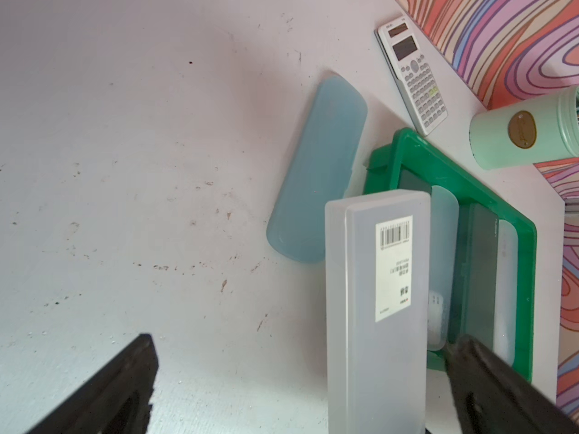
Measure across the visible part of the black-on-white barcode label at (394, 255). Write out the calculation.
True size ≈ 6.0 cm
Endpoints: (394, 219), (394, 313)
Size in the image = 313 - 219 = 94 px
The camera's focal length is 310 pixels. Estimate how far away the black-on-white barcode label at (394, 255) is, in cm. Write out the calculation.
Depth = focal length * true size / size in the image = 310 * 6.0 / 94 = 19.8 cm
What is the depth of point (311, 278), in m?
0.350
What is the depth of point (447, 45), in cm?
56.8
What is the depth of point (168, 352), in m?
0.264
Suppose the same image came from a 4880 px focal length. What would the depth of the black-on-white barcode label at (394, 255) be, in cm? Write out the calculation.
Depth = focal length * true size / size in the image = 4880 * 6.0 / 94 = 311.5 cm
